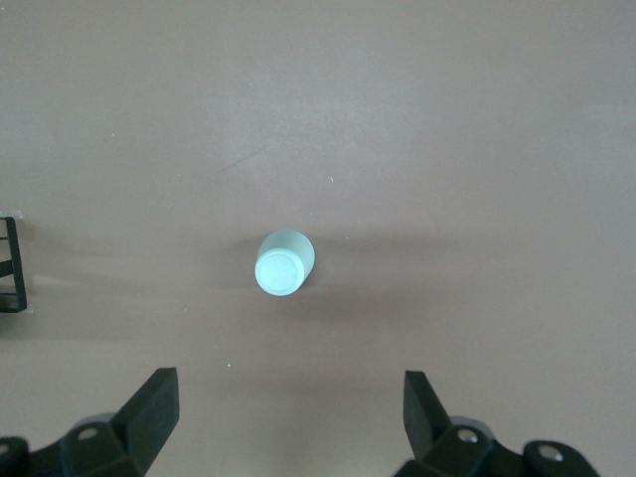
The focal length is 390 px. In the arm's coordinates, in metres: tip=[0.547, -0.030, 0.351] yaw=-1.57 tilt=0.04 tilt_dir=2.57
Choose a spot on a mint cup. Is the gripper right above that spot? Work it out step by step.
Mint cup: pixel (285, 263)
Spot straight below the gripper: (315, 246)
Offset right in the image: about -0.032 m
Offset up in the image: about -0.006 m
Image right, in the arm's axes = (cos(yaw), sin(yaw)) = (cos(-1.57), sin(-1.57)) = (0.001, -1.000)
Image up, in the arm's axes = (-sin(yaw), cos(yaw)) = (1.000, 0.001)
Move = offset right * image right + offset up * image up = -0.032 * (0.001, -1.000) + (-0.006) * (1.000, 0.001) = (-0.006, 0.032) m
Goal = tip + move = (0.547, -0.030) + (-0.006, 0.032) = (0.541, 0.002) m
Distance to move = sqrt((-0.006)^2 + 0.032^2) = 0.033 m
Lined up (within 0.02 m)? 0.033 >= 0.02, so no
